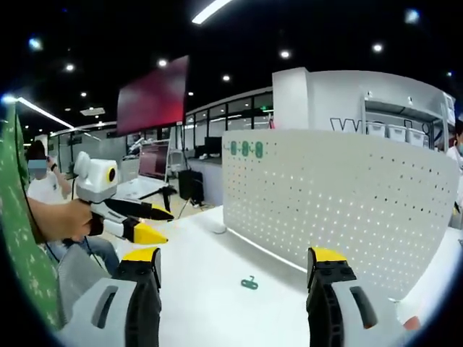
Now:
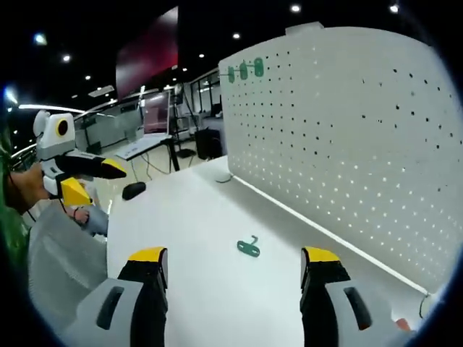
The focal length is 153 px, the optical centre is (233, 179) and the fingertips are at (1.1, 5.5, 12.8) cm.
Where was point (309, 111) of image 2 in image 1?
[299, 185]
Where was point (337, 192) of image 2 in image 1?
[320, 239]
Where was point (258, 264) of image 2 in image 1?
[256, 295]
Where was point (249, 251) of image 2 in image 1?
[249, 286]
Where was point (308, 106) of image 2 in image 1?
[299, 182]
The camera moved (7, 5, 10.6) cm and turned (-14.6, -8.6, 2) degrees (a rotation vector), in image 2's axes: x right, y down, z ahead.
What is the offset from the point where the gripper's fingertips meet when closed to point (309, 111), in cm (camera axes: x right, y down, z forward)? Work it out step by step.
Same point in image 1: (299, 185)
Lens distortion: too large to triangulate
Depth by eye ≈ 21.0 cm
Right of the camera ≈ 12.2 cm
Down from the camera ≈ -11.0 cm
From the fingertips = (right, down, depth) − fingertips = (12.2, -11.0, 21.0) − (1.1, 5.5, 12.8) = (11.1, -16.5, 8.2) cm
Between the fingers? no
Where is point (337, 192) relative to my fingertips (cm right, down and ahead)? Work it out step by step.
Same point in image 1: (320, 239)
Lens distortion: too large to triangulate
Depth by eye ≈ 21.4 cm
Right of the camera ≈ 17.4 cm
Down from the camera ≈ 2.3 cm
From the fingertips = (right, down, depth) − fingertips = (17.4, 2.3, 21.4) − (1.1, 5.5, 12.8) = (16.3, -3.2, 8.6) cm
Between the fingers? no
